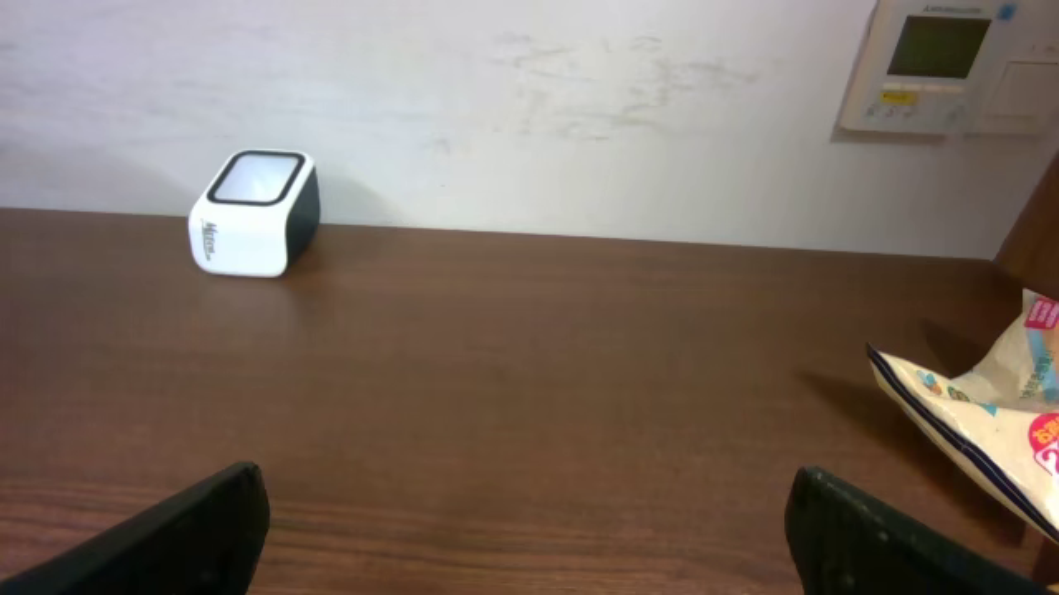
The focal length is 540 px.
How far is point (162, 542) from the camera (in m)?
0.069
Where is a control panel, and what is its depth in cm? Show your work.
Position in the image: (935, 68)
Endpoints: (857, 66), (1003, 66)
Apparent span = 1003 − 857 = 146 px
Actual span ≈ 13.8 cm
Distance = focal length × actual span ÷ apparent span = 540 × 13.8 ÷ 146 = 51.0 cm
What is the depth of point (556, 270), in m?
0.550
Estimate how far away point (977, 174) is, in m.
0.579
